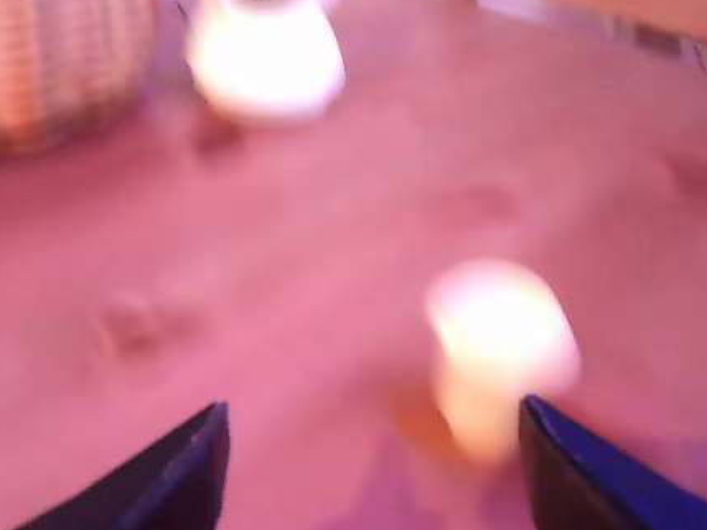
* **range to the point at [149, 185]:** 299mm.
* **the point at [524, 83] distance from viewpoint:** 406mm.
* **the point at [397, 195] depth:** 305mm.
